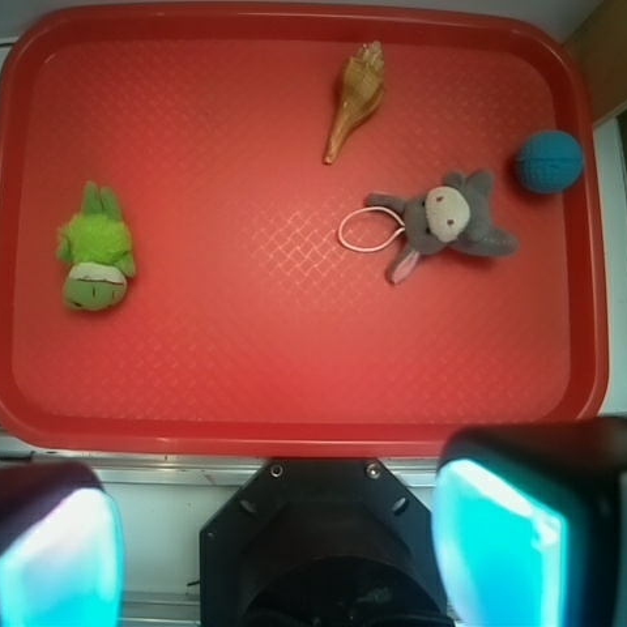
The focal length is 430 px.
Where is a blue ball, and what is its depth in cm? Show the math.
Location: (549, 160)
Edges: (516, 162), (583, 162)
Size in pixels = 583 - 516 = 67 px
Real size ~ 4.3 cm
Depth = focal length * real size / size in pixels = 430 * 4.3 / 67 = 27.6 cm
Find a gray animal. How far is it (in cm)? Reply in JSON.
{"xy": [447, 226], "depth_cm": 26.5}
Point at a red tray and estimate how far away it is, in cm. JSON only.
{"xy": [276, 393], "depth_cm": 29.1}
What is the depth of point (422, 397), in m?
0.291
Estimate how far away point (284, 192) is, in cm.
30.2
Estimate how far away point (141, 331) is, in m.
0.294
